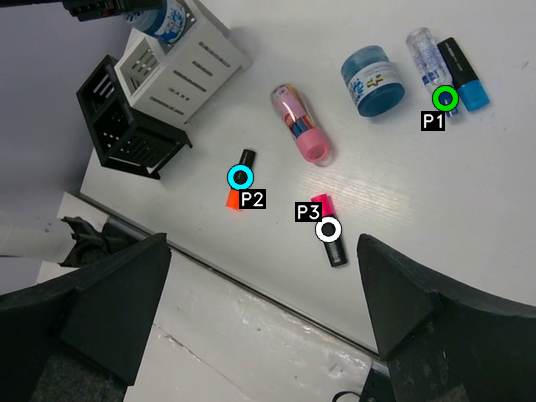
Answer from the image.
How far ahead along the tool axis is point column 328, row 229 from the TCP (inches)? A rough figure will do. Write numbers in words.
seven inches
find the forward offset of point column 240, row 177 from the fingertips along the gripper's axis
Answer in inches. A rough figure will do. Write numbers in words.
twelve inches
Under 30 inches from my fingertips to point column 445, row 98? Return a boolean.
true
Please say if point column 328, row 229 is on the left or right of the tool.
right
